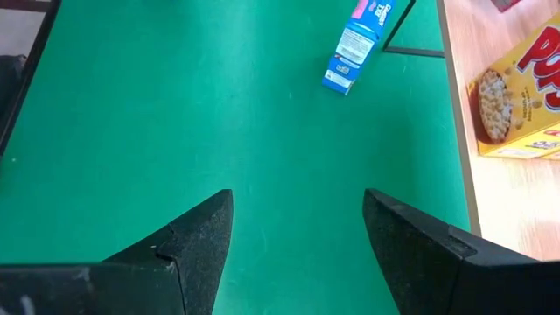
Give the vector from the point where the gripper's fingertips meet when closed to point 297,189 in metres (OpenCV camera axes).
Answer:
(0.013, 0.024, 0.263)

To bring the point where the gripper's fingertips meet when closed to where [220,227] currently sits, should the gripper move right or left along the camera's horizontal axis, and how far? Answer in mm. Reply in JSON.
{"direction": "left", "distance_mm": 28}

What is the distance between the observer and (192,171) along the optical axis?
37.0 centimetres

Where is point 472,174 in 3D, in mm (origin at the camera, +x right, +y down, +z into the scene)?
(162, 15, 237)

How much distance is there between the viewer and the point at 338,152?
1.289ft

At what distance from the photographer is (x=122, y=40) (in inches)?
16.73

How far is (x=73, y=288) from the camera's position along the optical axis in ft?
0.112

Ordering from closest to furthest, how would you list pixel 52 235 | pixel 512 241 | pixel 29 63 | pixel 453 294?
1. pixel 453 294
2. pixel 512 241
3. pixel 52 235
4. pixel 29 63

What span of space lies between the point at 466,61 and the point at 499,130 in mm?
89

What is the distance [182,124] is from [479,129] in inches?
13.36

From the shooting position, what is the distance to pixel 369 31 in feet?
1.009

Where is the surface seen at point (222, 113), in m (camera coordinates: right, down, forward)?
(-0.079, -0.060, 0.399)

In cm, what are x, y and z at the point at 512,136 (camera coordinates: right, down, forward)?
(17.5, -1.5, 21.1)

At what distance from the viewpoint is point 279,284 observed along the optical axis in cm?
33.4

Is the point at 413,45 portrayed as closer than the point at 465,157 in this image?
No

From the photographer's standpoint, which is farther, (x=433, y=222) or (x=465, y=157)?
(x=465, y=157)

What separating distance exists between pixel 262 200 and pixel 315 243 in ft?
0.279

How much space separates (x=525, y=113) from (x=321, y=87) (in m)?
0.260

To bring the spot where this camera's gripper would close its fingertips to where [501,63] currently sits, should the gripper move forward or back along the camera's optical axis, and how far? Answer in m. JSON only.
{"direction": "forward", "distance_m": 0.116}

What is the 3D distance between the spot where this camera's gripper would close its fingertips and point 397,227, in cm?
3.6

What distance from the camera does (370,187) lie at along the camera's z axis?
1.248 feet

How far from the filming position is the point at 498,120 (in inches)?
8.83

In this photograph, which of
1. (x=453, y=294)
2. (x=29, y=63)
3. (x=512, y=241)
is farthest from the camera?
(x=29, y=63)

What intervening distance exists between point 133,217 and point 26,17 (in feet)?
1.173

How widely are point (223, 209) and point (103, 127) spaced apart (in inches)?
14.49

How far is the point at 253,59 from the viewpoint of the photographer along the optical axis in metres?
0.432
